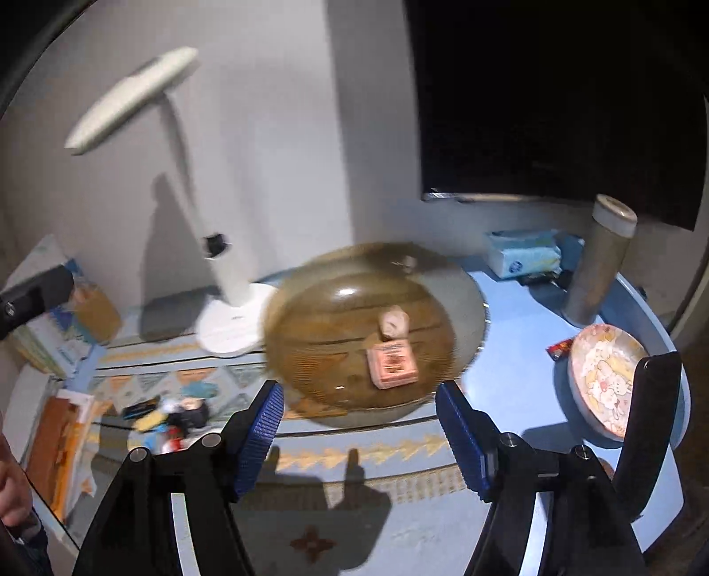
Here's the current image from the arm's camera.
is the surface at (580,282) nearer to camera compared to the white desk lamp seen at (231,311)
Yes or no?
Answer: yes
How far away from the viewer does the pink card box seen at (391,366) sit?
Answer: 0.306 m
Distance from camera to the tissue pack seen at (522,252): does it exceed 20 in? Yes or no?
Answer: no
